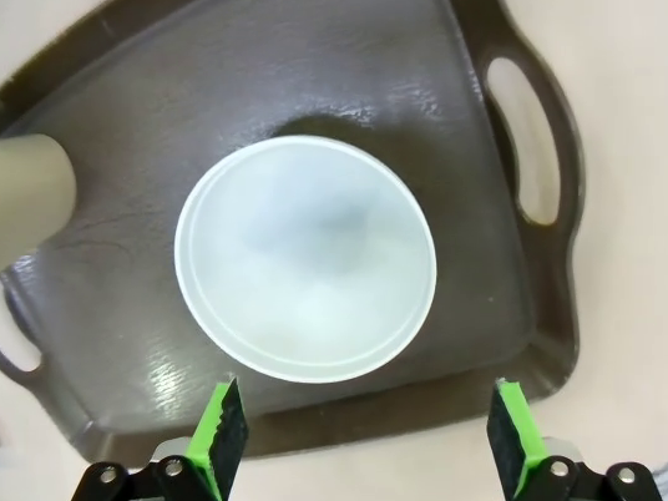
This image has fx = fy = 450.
From where the picture was taken, point (443, 8) is about 190 mm away.
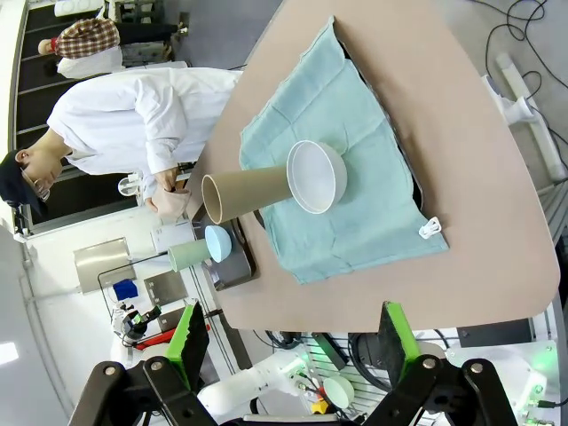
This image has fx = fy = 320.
From where the picture was taken, point (442, 58) is about 316 mm away.
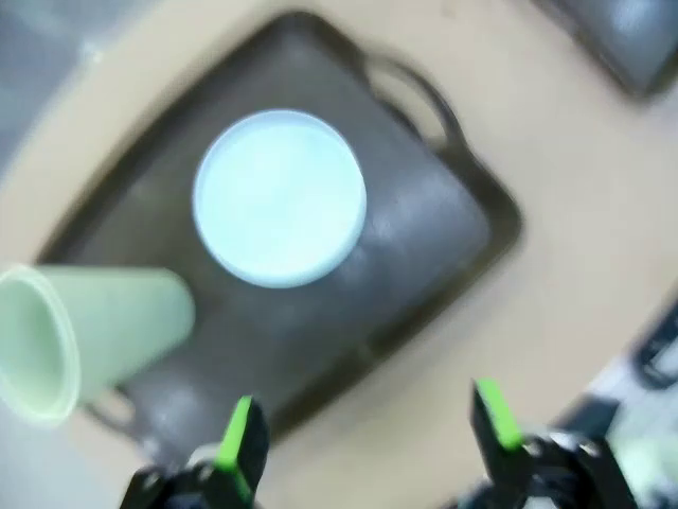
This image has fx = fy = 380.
From where the picture was taken, point (254, 356) is about 307 mm away.
